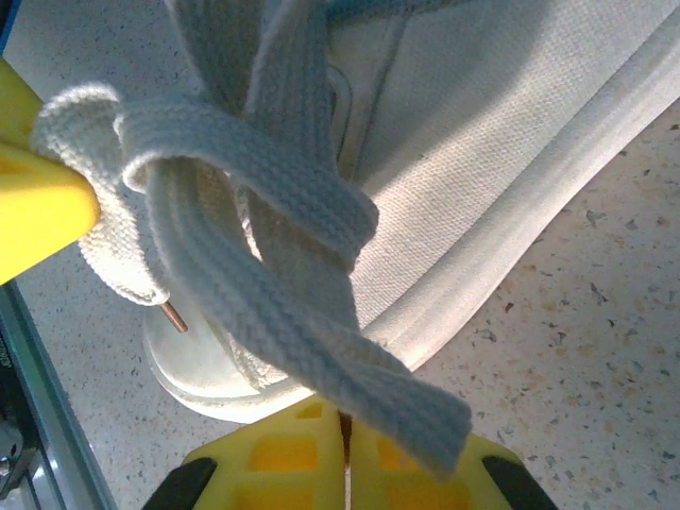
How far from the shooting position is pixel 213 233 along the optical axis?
0.066 meters

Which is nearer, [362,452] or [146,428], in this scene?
[362,452]

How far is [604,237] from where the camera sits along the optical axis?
0.126m

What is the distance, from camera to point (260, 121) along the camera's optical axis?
0.079m

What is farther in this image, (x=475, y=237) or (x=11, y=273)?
(x=475, y=237)

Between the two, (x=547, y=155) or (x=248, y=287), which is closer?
(x=248, y=287)

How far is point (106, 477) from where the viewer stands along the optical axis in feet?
0.836

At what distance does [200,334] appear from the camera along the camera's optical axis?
146 millimetres

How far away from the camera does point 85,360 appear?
0.923 feet

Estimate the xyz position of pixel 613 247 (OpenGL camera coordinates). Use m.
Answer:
(0.082, 0.004, -0.125)

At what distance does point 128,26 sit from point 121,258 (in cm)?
28.0

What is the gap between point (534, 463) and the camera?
13.0 centimetres

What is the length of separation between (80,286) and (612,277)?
0.319m

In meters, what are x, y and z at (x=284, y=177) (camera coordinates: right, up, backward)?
(-0.010, 0.014, -0.072)

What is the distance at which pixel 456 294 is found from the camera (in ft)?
0.446

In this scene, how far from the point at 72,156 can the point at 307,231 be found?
5.2cm

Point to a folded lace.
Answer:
[267,213]

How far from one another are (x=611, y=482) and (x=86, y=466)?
0.299 meters
